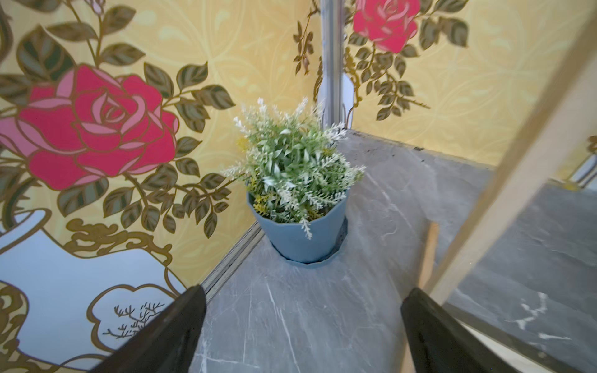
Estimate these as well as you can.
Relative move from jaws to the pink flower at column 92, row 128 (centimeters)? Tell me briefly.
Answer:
Looks like 19.7cm to the left, 4.0cm up and 13.4cm forward.
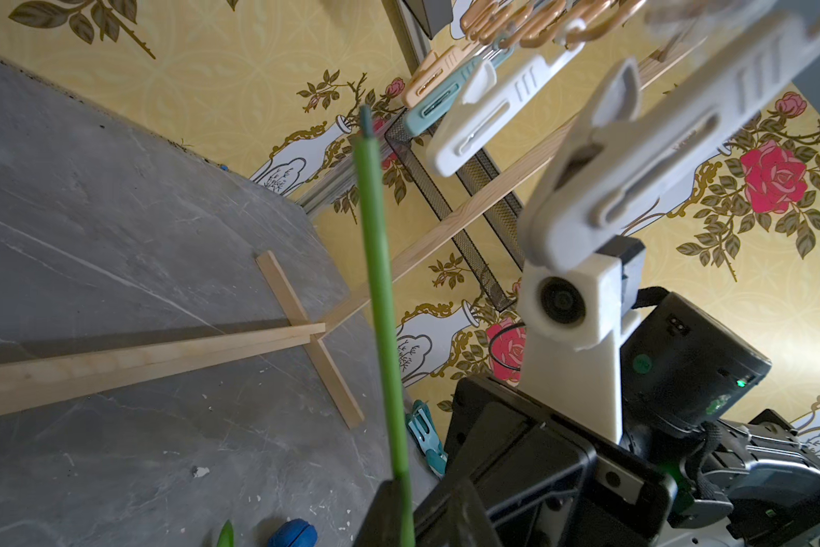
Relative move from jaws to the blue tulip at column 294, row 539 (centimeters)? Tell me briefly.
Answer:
Looks like 10.3cm to the left, 20.3cm down and 10.9cm forward.
